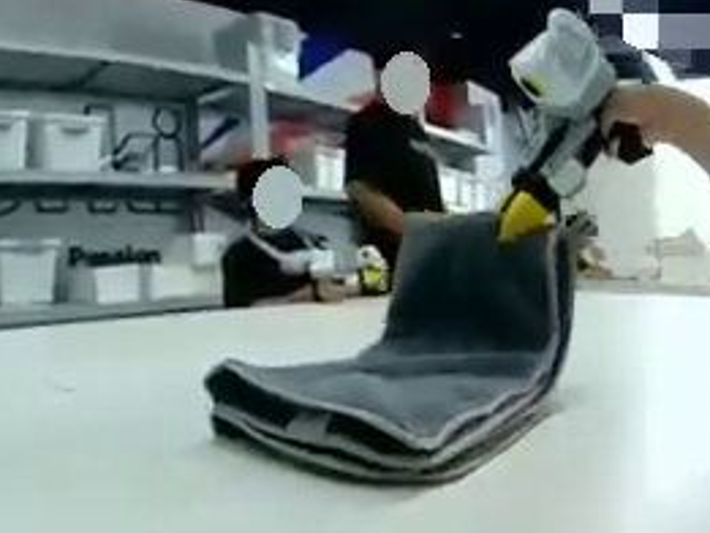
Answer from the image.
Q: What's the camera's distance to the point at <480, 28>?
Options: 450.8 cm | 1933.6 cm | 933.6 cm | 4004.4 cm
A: 450.8 cm
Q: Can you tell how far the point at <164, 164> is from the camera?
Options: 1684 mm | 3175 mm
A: 3175 mm
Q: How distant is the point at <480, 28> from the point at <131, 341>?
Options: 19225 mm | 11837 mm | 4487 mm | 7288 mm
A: 4487 mm
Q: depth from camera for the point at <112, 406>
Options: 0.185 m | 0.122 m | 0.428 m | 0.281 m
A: 0.428 m
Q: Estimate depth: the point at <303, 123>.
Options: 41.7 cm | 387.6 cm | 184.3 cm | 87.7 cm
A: 387.6 cm
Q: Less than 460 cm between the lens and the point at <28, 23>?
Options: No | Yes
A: Yes
